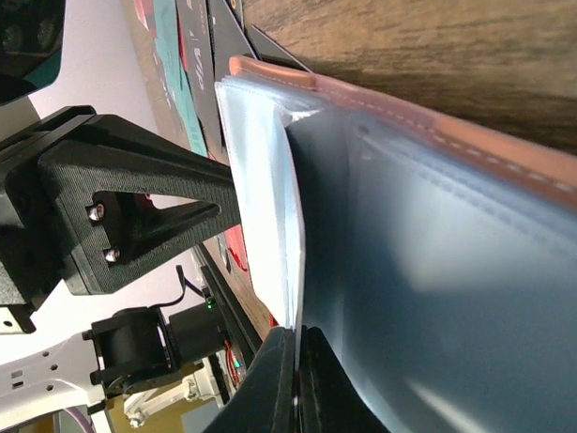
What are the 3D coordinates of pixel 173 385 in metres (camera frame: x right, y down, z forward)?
(-0.435, 0.637, 1.373)

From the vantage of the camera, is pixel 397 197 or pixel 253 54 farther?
pixel 253 54

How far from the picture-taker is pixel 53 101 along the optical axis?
0.571 m

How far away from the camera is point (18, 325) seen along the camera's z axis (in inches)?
5.47

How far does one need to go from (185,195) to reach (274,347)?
3.55 inches

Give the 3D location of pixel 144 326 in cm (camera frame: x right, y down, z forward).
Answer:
(-16.1, 12.3, 40.9)

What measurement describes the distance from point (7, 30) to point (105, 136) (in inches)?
1.90

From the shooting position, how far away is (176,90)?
284mm

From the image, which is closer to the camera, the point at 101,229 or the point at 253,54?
the point at 253,54

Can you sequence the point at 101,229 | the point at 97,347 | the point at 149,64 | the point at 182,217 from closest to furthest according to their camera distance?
the point at 101,229, the point at 182,217, the point at 97,347, the point at 149,64

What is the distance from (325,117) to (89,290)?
5.37 inches

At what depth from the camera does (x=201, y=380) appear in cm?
137.5

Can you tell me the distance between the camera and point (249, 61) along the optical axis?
12.1 cm

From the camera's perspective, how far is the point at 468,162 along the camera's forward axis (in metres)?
0.053

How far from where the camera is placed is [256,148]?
0.118m

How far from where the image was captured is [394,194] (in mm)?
67

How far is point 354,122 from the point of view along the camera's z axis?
72mm

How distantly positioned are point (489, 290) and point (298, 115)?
5.8 centimetres

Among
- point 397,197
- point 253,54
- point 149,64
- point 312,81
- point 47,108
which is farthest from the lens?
point 47,108

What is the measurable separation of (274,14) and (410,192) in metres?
0.070

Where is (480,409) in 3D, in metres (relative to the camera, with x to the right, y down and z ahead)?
(0.034, 0.034, 0.063)

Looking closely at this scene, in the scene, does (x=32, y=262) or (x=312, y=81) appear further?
(x=32, y=262)

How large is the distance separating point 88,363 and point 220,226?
1.000 feet
